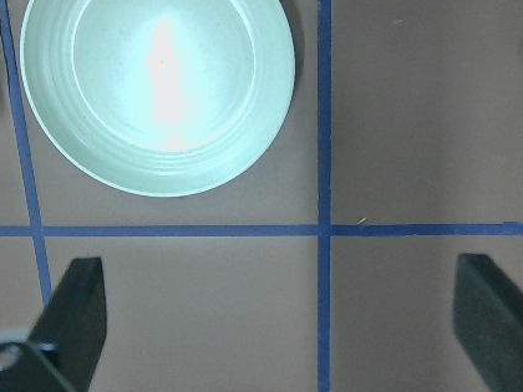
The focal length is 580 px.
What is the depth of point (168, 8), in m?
0.418
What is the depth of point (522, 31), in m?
0.407
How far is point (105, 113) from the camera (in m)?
0.443
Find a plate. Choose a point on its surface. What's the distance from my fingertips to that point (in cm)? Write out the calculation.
Where the fingertips would meet: at (278, 268), depth ≈ 15.9 cm
Plate: at (156, 44), depth ≈ 42.7 cm
Ahead = object depth - fingertip depth = 42.7 - 15.9 = 26.8 cm
Right of the fingertips ≈ -7.0 cm
Down from the fingertips ≈ -9.9 cm
Straight-line distance = √(ahead² + right² + down²) = √(26.8² + (-7.0)² + (-9.9)²) = 29.4 cm
